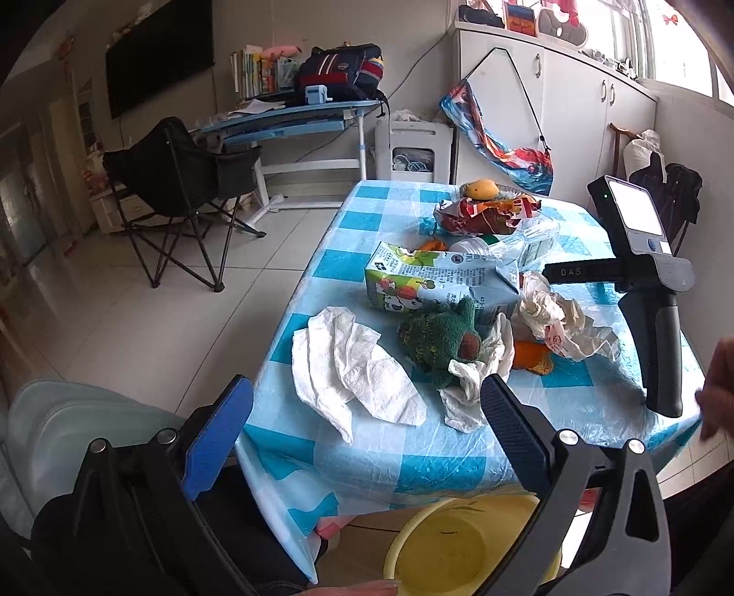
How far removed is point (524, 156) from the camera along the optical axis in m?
0.991

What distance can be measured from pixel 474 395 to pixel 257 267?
103.3 centimetres

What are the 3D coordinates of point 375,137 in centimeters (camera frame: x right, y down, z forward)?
(4.5, -70.8, 111.2)

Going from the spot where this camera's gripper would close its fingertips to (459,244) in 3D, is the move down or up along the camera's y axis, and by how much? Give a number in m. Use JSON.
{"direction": "up", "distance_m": 0.085}

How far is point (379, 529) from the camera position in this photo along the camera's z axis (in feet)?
1.331

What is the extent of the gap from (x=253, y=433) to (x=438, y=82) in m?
1.502

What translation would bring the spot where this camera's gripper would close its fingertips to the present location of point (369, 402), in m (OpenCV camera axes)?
(0.003, 0.032, 0.043)

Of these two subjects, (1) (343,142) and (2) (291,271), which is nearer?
(2) (291,271)

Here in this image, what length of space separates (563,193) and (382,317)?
1.402 meters

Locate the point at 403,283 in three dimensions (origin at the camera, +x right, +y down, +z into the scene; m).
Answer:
(0.028, -0.011, 0.210)

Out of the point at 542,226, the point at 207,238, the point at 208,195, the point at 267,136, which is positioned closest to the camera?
the point at 542,226

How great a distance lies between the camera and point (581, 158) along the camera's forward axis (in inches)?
37.28

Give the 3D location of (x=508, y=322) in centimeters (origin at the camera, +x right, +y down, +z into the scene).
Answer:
(10.1, 1.8, 18.2)

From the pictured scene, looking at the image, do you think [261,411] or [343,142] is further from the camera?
[343,142]

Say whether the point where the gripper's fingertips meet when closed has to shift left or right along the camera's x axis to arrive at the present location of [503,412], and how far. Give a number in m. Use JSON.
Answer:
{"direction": "right", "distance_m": 0.049}

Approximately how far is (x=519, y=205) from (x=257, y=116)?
1050mm

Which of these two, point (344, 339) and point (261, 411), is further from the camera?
point (344, 339)

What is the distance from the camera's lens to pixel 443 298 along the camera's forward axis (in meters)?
0.200

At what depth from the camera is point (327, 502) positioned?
8.18 inches

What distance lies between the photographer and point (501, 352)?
0.171 m

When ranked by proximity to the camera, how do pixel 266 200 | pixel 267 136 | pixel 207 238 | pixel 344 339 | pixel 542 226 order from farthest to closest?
pixel 266 200, pixel 207 238, pixel 267 136, pixel 542 226, pixel 344 339

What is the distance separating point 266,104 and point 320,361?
1.312m

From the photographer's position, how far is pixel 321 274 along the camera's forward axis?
0.959ft

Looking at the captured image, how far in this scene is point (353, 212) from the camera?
1.330 feet

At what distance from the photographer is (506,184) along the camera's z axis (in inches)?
44.92

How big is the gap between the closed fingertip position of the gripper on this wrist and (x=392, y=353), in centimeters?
8.7

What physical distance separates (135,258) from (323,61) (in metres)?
1.406
